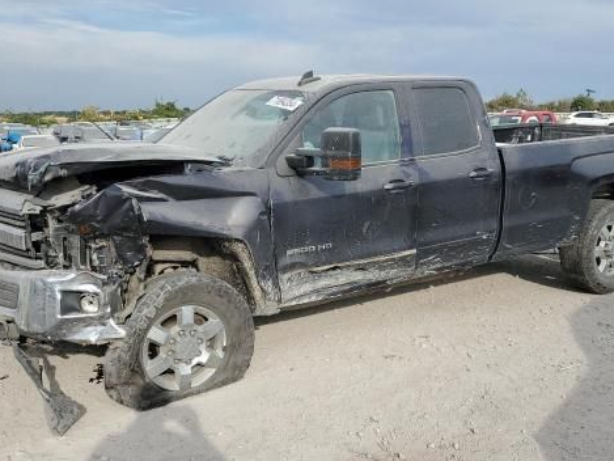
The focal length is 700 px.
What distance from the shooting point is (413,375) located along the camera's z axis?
4552 mm

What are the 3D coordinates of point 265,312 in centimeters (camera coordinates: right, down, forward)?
(-27, 53, 453)

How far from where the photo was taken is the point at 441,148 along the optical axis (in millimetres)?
5159

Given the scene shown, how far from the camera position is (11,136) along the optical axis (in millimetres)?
24017

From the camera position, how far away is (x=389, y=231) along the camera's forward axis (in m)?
4.86

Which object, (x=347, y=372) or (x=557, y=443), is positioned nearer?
(x=557, y=443)

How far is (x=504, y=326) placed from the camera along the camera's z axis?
5468 millimetres

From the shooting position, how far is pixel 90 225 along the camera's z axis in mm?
3765

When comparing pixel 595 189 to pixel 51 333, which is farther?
pixel 595 189

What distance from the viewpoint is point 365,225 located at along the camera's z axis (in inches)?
187

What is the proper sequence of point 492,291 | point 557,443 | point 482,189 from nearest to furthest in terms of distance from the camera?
point 557,443
point 482,189
point 492,291

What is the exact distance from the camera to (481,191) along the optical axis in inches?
208

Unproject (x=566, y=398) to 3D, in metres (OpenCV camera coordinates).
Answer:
(1.57, 1.02, 4.16)

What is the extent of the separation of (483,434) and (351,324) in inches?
74.2

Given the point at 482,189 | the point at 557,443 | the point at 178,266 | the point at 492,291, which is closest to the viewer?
the point at 557,443

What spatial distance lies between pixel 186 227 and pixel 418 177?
1.76 m

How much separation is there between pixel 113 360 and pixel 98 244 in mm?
657

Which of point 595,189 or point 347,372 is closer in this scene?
point 347,372

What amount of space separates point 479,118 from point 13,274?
139 inches

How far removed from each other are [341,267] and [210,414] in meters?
1.34

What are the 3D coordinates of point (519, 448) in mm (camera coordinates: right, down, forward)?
(1105, 1136, 3593)

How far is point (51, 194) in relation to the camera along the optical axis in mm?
3919

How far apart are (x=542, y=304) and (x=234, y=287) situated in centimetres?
293
